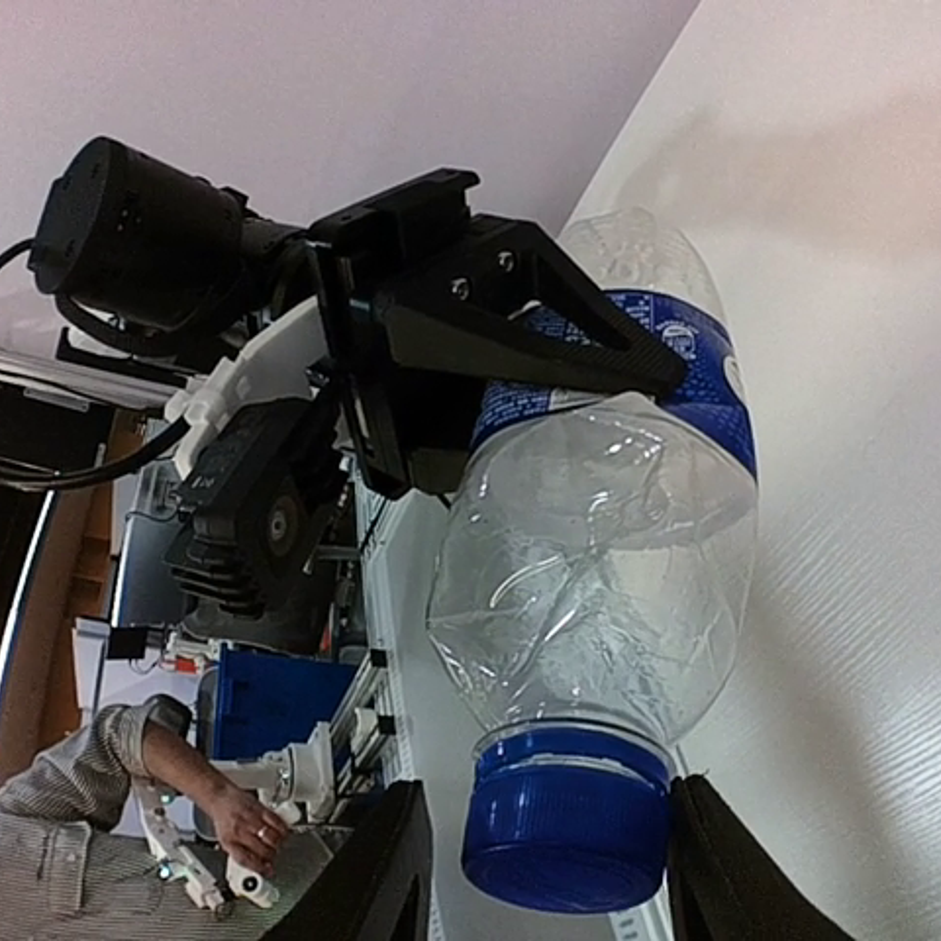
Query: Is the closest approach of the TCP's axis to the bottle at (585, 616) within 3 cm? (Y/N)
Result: Y
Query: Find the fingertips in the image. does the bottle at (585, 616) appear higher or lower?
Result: higher
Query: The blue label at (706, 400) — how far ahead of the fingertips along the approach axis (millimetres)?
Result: 99
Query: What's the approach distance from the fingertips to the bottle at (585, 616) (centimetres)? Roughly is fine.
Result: 3
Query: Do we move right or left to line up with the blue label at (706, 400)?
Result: right
